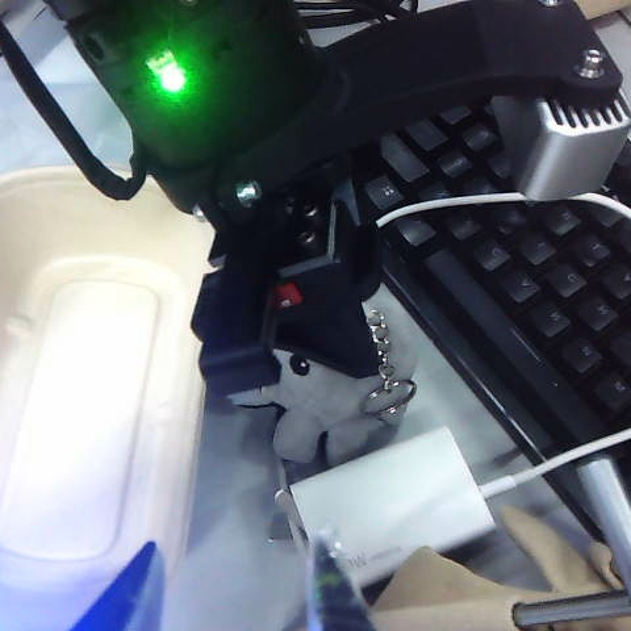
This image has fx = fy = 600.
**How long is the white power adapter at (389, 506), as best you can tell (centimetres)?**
Approx. 5.6 centimetres

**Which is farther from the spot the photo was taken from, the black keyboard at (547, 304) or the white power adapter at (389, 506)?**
The black keyboard

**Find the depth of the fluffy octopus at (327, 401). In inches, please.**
Approx. 9.3 inches

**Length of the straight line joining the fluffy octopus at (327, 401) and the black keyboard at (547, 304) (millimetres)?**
Approx. 109 millimetres

